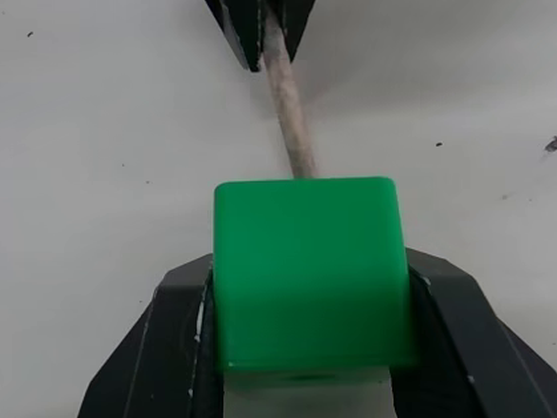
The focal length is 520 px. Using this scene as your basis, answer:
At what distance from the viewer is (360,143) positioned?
11.3 cm

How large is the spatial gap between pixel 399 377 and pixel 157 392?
3.7cm

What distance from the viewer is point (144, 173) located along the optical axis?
10.9 cm

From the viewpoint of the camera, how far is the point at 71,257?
0.336ft

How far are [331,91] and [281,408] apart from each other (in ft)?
0.223

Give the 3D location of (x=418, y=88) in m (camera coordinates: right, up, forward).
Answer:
(0.031, 0.027, 0.119)

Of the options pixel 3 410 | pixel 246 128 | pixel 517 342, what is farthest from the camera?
pixel 246 128

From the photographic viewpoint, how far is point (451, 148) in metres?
0.114

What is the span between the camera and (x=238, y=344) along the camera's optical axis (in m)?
0.071

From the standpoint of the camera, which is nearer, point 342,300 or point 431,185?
point 342,300

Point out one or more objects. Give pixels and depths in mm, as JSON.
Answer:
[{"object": "dark green block", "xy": [310, 272], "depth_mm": 75}]

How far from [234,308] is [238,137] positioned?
49 mm

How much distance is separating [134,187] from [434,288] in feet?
0.213

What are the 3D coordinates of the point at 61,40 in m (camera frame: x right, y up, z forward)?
(-0.052, 0.041, 0.124)

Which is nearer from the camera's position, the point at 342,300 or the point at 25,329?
the point at 342,300

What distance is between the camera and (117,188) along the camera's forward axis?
108mm

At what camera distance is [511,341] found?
64mm

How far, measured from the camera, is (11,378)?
93 millimetres
